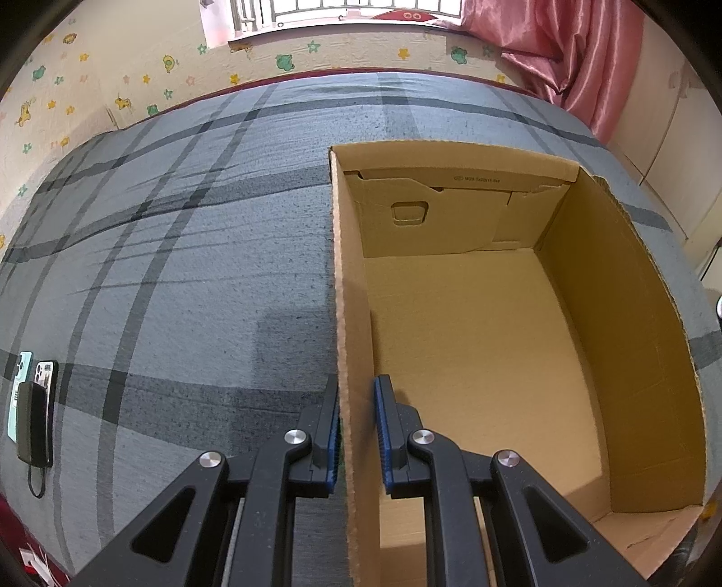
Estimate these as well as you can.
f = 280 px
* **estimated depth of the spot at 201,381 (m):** 0.199
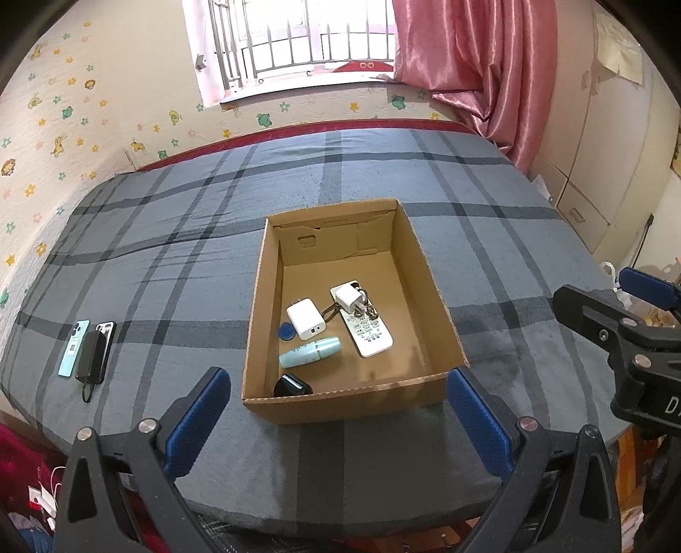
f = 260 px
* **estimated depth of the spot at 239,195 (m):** 0.671
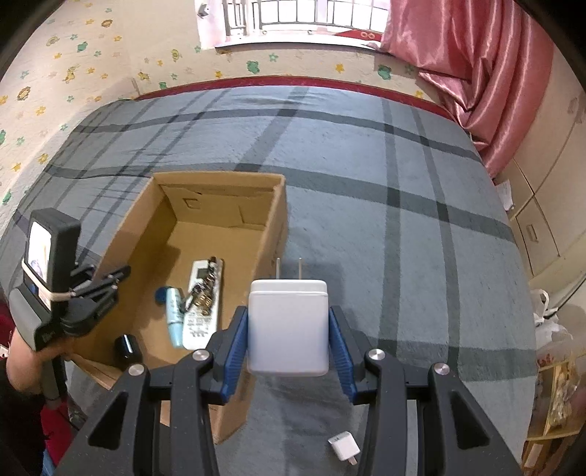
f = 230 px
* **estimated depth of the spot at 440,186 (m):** 0.418
